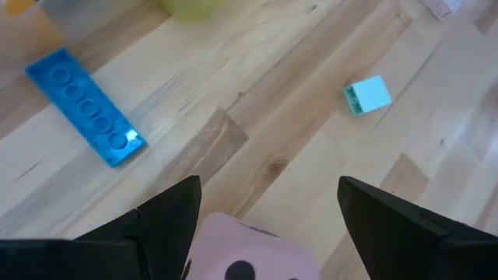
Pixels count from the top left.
Determine whether the blue block @ column 57, row 73 is positioned to the right of the gripper in the frame. Yes or no?
No.

how much further forward from the jaw tips to the blue block @ column 57, row 73
Roughly is fine.
10 centimetres.

how far is the blue block @ column 57, row 73 off the gripper line vertically in the hand cam
Roughly is fine.
4 centimetres up.

